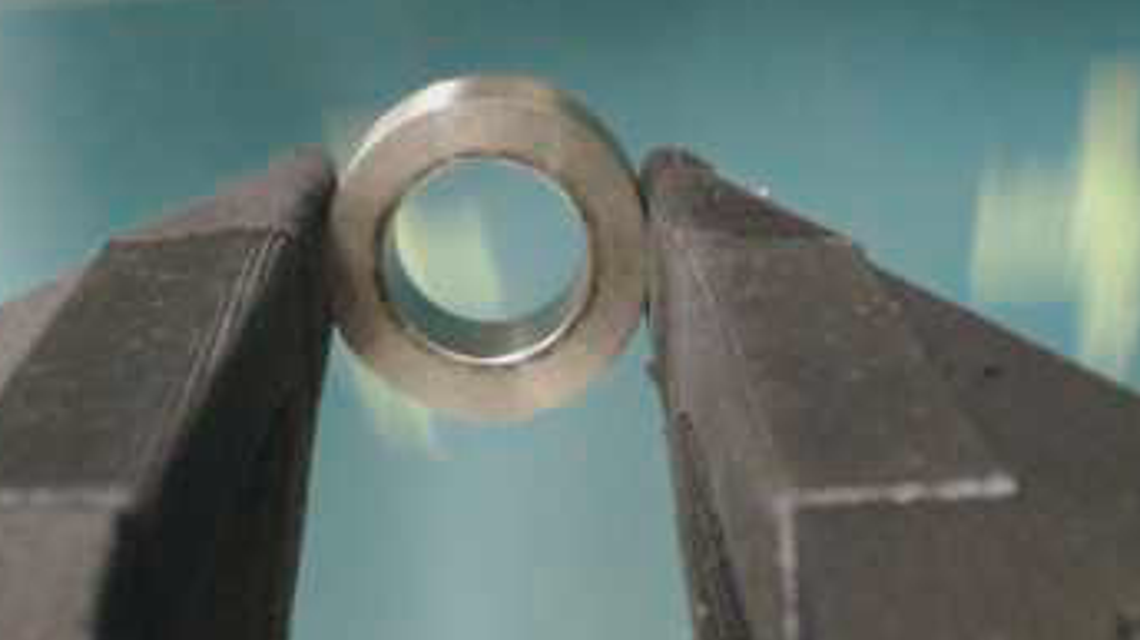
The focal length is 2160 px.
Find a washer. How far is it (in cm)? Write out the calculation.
Position in the image: (492, 373)
Opposite edges: (488, 77), (488, 419)
Apparent span = 419 - 77 = 342 px
Real span ≈ 2.6 cm
Distance from the camera = focal length · real span / apparent span = 2160 · 2.6 / 342 = 16.4 cm
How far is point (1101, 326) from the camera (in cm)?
22.6
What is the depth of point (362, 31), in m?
0.218
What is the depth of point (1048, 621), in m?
0.081
